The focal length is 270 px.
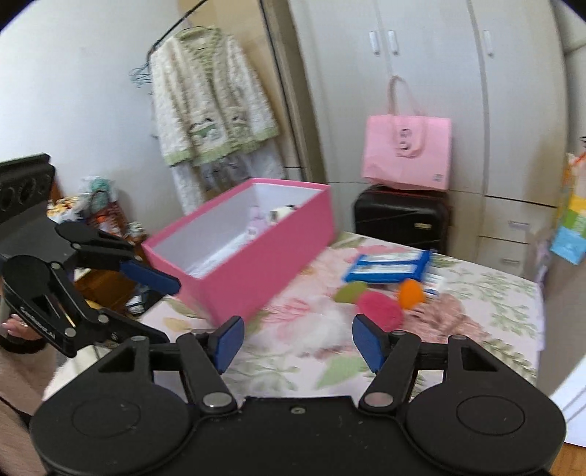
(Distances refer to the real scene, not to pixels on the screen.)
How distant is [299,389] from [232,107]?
1203 millimetres

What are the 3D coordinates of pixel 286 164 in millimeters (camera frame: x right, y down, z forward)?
(-55, -514, 1420)

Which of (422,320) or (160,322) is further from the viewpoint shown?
(160,322)

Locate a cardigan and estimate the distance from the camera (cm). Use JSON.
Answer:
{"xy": [209, 102], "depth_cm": 98.6}

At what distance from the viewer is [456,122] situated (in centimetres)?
77.0

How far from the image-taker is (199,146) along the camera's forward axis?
1.04m

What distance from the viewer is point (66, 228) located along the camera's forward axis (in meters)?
0.18

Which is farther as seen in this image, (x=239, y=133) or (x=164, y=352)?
(x=239, y=133)

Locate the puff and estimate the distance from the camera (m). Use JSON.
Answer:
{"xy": [332, 335], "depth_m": 0.340}

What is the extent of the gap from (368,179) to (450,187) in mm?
338

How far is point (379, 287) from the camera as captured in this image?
0.40m

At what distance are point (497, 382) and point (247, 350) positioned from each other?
0.33 meters

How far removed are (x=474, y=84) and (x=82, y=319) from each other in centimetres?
111.2

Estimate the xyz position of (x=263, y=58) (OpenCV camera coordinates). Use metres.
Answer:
(-0.164, -0.997, 1.073)

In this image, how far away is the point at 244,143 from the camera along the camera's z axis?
1.18 m

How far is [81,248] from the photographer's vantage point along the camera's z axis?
0.17m

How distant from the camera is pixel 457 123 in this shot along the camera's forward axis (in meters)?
0.77

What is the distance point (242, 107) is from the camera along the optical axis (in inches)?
44.24

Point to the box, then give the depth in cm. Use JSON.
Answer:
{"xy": [256, 271], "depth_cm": 37.9}

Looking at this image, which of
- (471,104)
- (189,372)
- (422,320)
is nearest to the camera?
(189,372)
